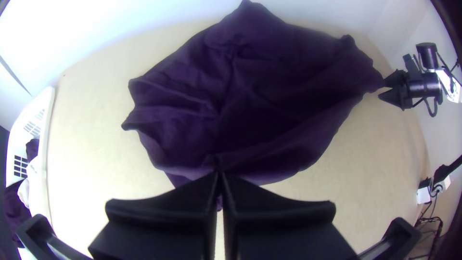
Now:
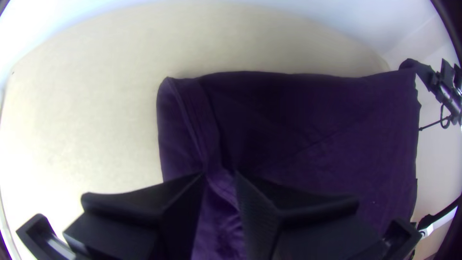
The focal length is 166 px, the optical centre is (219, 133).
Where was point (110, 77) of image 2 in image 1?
[141, 66]
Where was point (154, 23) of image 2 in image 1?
[161, 40]
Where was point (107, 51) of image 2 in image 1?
[137, 56]
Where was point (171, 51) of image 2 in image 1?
[171, 52]
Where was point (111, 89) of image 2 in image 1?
[141, 71]
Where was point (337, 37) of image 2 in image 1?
[293, 24]
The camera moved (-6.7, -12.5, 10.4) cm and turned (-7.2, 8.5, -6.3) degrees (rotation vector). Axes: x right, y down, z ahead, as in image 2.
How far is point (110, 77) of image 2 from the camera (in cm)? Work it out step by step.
Same point in image 1: (141, 66)
Lens distortion: too large to triangulate
Depth by eye ≈ 12.9 cm
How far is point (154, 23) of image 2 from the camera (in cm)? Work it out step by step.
Same point in image 1: (161, 40)
Lens distortion: too large to triangulate
Depth by eye ≈ 15.4 cm
